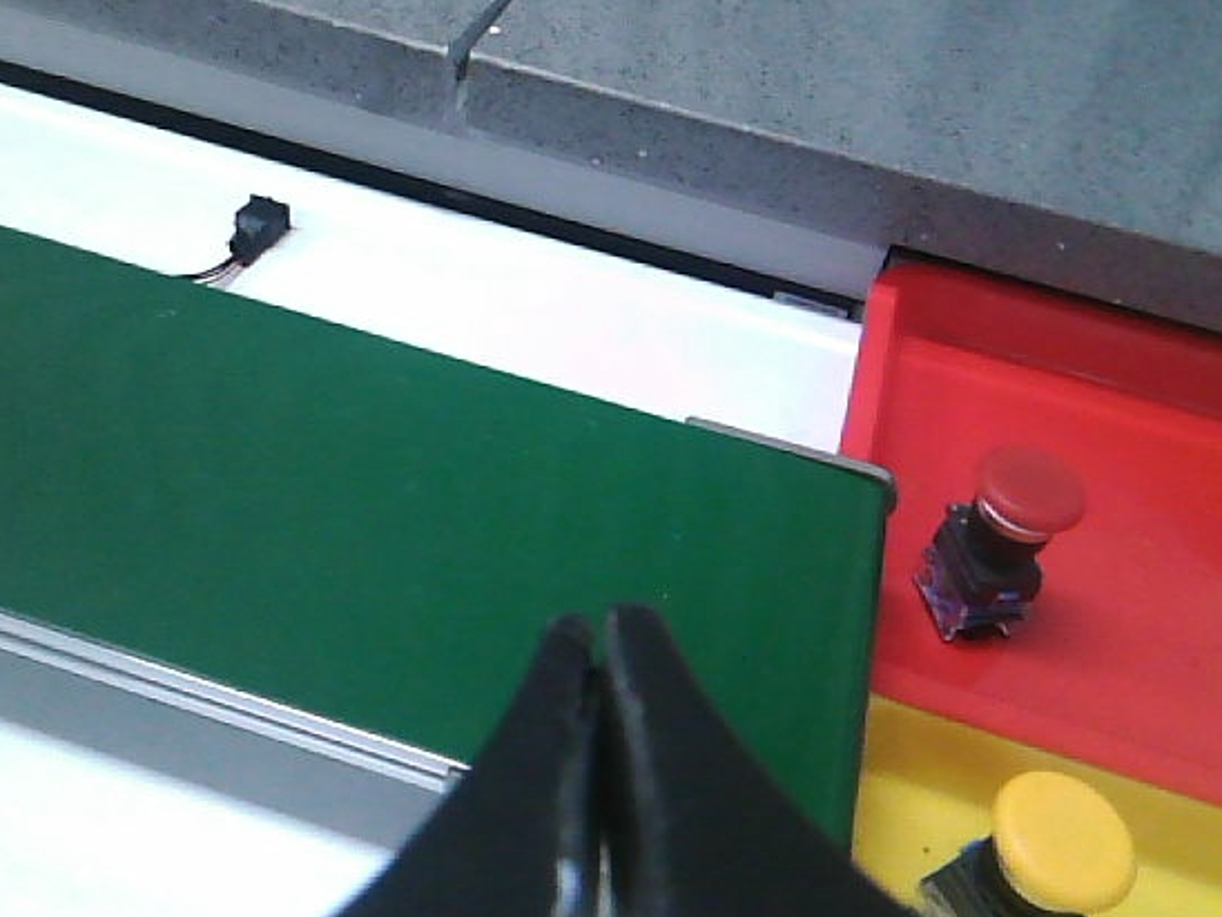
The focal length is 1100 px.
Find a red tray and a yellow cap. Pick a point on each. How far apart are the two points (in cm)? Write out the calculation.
Red tray: pixel (1158, 663), depth ≈ 43.2 cm
Yellow cap: pixel (1062, 842), depth ≈ 29.6 cm
Offset across the image ≈ 9.6 cm
Depth offset = 43.2 - 29.6 = 13.6 cm
Total distance = sqrt(offset across the image^2 + depth offset^2) = sqrt(9.6^2 + 13.6^2) = 16.6 cm
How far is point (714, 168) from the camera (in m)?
0.521
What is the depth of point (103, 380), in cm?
38.1
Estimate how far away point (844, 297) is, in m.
0.566
